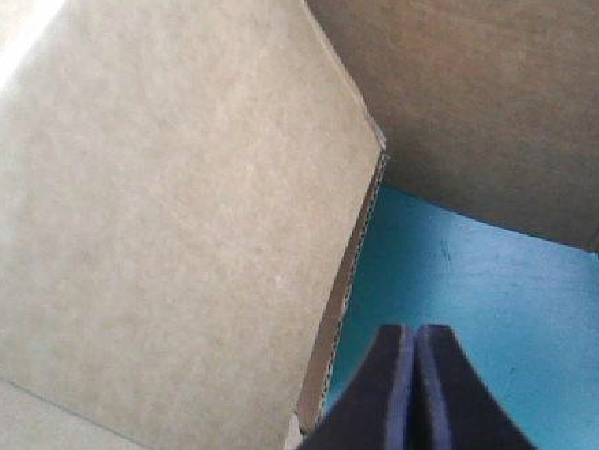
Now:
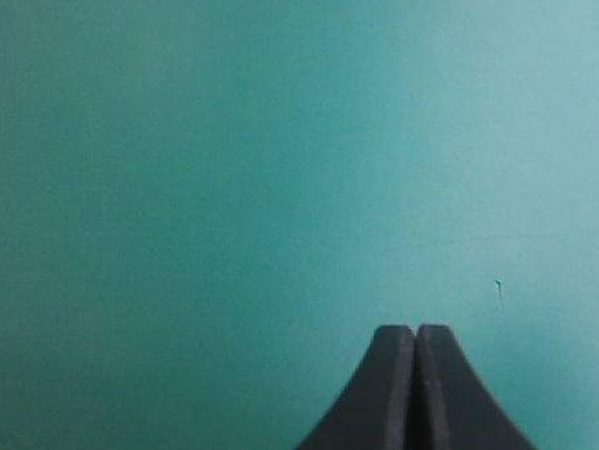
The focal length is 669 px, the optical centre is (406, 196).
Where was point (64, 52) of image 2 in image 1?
out of view
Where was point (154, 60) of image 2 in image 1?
out of view
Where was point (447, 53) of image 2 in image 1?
out of view
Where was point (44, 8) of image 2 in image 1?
out of view
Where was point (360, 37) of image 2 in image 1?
out of view
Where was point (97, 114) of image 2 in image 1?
out of view
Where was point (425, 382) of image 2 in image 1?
on the gripper
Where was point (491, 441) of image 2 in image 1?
on the gripper
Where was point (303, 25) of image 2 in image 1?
out of view
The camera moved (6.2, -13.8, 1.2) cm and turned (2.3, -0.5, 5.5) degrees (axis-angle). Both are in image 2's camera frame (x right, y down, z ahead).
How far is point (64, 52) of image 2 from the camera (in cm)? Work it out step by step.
In image 1: out of view, so can't triangulate
Estimated depth ~ 33.6 cm
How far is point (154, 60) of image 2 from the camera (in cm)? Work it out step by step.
In image 1: out of view, so can't triangulate
Estimated depth ~ 32.6 cm
